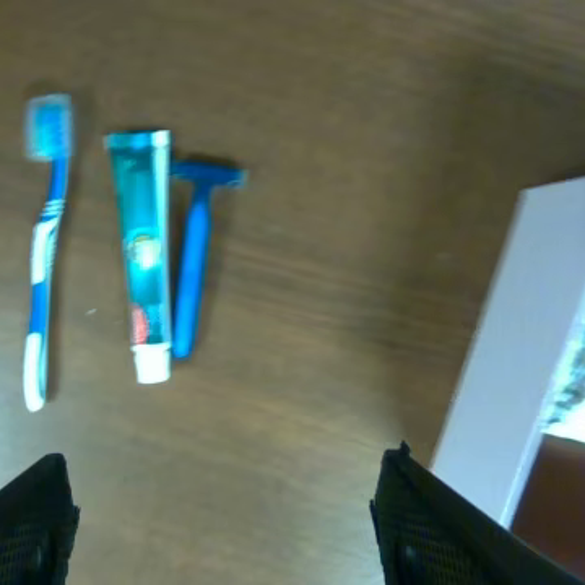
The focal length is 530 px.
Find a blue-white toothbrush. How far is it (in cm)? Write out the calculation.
Pixel: (49, 111)
Edges: (46, 394), (48, 96)
Size in the image = √((48 - 46)² + (394 - 96)²) = 298 px
Real size ≈ 18.1 cm
Depth = focal length × real size / size in the image = 530 × 18.1 / 298 = 32.2 cm
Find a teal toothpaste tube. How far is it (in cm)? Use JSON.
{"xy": [138, 148], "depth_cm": 30.6}
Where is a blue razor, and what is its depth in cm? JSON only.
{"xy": [207, 176], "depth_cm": 30.4}
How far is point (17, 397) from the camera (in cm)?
33.7
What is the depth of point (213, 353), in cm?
32.2
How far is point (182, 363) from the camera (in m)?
0.324
